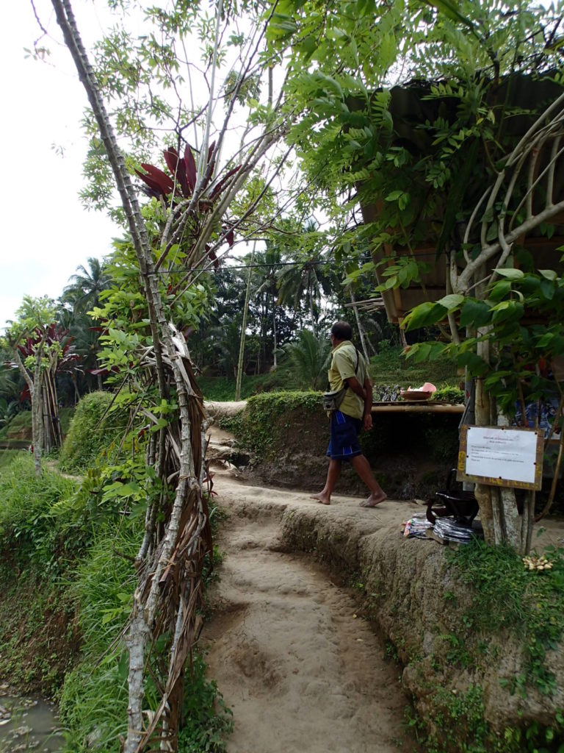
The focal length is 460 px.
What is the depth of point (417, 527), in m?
3.102
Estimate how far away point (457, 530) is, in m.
2.645
